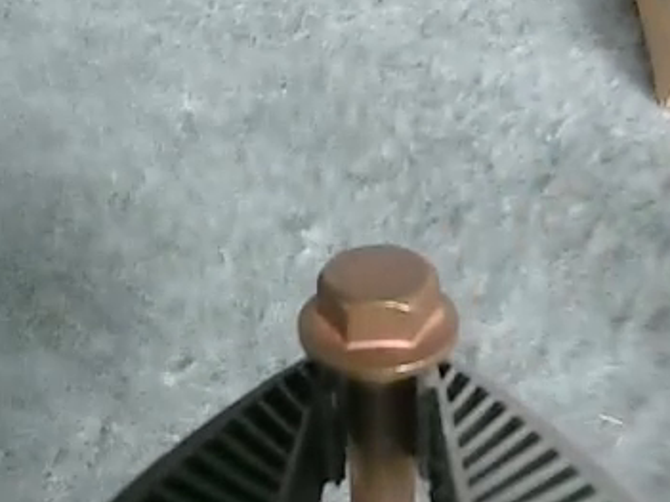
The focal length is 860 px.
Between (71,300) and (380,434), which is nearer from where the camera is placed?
(380,434)

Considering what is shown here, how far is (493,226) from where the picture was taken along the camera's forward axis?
301mm

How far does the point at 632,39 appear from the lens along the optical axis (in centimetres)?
32.6

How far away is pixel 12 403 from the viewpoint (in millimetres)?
286

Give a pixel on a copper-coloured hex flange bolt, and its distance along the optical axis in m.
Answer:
(380, 325), 0.118 m

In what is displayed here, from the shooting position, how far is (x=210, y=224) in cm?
30.5

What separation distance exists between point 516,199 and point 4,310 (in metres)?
0.178

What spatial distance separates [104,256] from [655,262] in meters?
0.191

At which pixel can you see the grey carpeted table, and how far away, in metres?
[86, 62], 0.329 metres

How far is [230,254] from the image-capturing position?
0.301 meters

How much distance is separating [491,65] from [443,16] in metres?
0.028

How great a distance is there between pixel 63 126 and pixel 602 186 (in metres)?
0.195

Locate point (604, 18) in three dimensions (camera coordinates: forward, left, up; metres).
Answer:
(0.330, -0.106, 0.092)

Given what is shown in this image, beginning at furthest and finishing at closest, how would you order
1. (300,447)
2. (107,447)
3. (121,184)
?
(121,184) > (107,447) > (300,447)

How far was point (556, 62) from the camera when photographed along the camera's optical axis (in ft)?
1.062

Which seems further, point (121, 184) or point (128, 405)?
point (121, 184)

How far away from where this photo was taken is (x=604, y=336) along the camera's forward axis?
0.286 metres

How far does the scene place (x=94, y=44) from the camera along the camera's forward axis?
33.1cm

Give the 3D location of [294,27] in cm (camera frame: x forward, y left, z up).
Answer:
(33.2, 1.5, 8.6)
